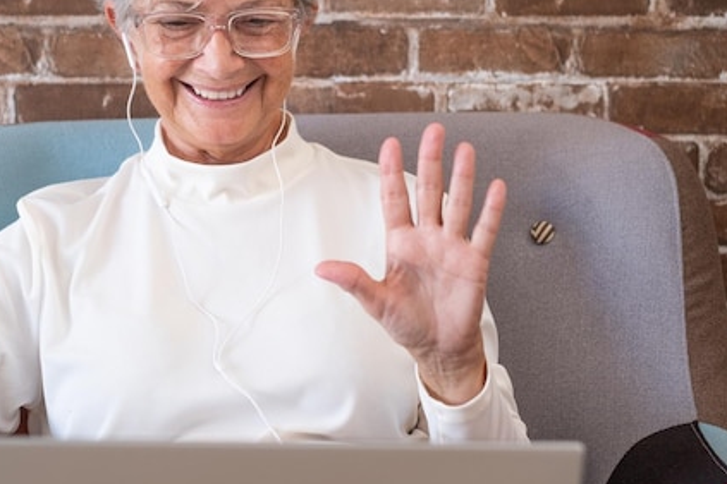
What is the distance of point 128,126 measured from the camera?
177cm

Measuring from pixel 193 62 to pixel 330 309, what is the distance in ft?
1.09

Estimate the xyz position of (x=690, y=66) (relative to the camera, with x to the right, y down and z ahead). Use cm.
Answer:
(52, -28, 208)

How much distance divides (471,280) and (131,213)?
52cm

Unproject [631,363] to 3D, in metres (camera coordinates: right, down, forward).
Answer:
(0.34, 0.15, 1.65)

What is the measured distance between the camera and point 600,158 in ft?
5.65

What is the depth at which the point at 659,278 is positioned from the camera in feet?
5.43

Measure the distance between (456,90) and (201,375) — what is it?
79 cm

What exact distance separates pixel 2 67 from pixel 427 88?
66cm

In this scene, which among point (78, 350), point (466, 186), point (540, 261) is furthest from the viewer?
point (540, 261)

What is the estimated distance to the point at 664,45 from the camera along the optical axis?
2063 mm

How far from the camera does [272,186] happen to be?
1559mm

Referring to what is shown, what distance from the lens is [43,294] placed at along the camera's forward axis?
149cm

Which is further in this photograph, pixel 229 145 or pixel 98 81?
pixel 98 81

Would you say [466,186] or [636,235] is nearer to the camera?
[466,186]

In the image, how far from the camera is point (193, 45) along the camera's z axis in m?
1.49

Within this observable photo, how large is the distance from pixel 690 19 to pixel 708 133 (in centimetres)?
18

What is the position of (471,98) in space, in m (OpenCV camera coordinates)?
(0.17, -0.23, 2.05)

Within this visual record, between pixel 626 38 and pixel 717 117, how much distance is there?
0.65 ft

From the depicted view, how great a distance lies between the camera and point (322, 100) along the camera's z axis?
2.03 m

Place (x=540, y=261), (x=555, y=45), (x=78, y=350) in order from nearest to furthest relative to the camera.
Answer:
(x=78, y=350) → (x=540, y=261) → (x=555, y=45)

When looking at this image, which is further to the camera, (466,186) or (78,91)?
(78,91)

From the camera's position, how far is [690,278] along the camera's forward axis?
166 centimetres
